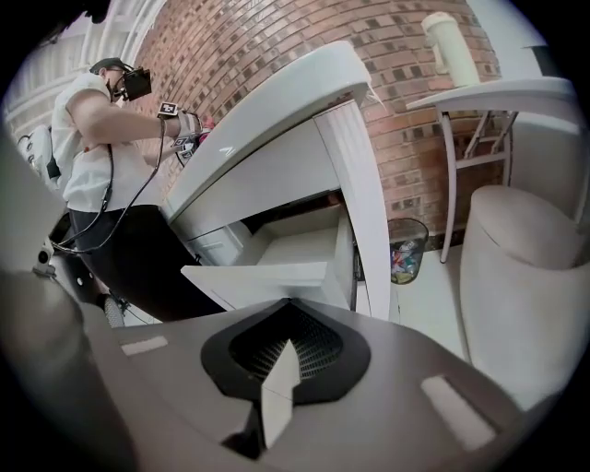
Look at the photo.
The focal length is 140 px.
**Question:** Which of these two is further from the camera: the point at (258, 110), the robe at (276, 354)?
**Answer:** I can't answer that: there isn't a robe in the photo.

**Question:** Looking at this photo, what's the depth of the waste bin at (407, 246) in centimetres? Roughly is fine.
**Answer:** 47cm

